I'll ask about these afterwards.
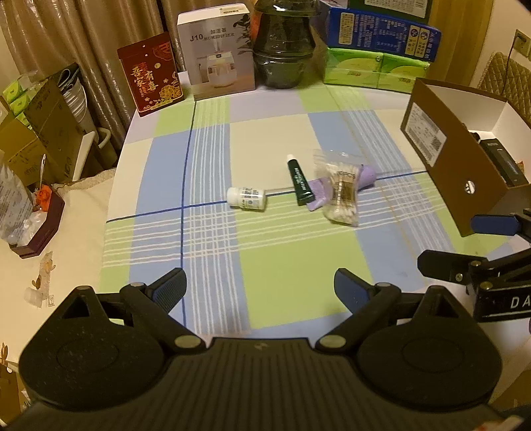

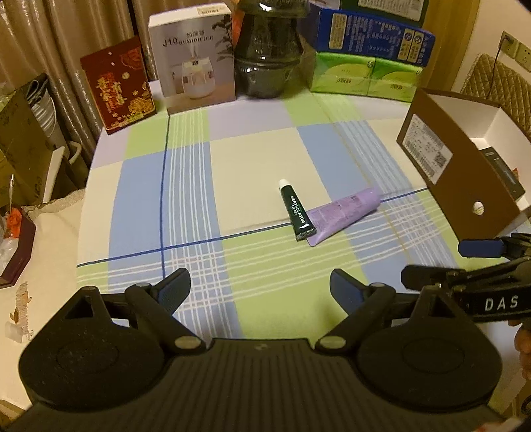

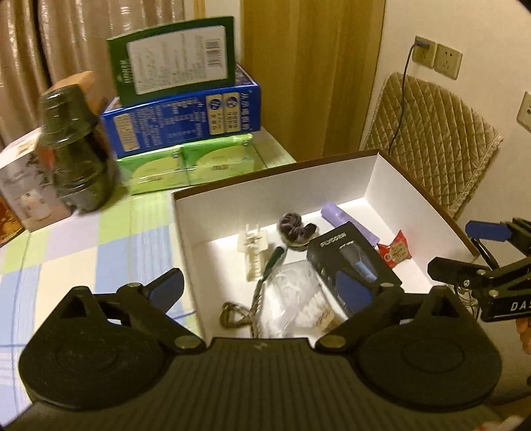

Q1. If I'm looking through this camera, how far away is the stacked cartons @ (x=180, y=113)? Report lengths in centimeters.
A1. 36.4 centimeters

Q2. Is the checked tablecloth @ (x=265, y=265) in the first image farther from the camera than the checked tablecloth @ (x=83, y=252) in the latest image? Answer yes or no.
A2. no

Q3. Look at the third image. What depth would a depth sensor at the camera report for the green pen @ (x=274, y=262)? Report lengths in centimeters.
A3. 32.9 centimeters

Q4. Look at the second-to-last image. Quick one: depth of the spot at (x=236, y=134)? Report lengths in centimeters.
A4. 36.8 centimeters

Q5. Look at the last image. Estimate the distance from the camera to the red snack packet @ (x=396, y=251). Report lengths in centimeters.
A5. 32.6 centimeters

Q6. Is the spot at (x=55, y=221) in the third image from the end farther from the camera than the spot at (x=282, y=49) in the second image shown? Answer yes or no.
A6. yes

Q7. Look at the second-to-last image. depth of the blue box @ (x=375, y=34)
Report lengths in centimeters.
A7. 33.5 centimeters

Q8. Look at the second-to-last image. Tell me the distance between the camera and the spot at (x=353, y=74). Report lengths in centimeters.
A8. 40.4 centimeters

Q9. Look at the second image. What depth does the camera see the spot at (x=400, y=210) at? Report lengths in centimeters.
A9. 29.5 centimeters

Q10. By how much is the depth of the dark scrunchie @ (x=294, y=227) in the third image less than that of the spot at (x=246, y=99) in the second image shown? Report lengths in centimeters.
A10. 7.4 centimeters

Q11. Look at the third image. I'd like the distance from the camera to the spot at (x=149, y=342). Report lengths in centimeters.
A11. 5.5 centimeters

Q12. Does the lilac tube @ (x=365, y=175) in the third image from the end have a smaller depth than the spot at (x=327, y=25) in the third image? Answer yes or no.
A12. yes

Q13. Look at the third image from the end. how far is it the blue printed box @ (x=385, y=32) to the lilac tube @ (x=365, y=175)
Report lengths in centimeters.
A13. 33.3 centimeters

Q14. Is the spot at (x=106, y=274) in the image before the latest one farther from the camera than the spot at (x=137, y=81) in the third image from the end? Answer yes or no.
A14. no

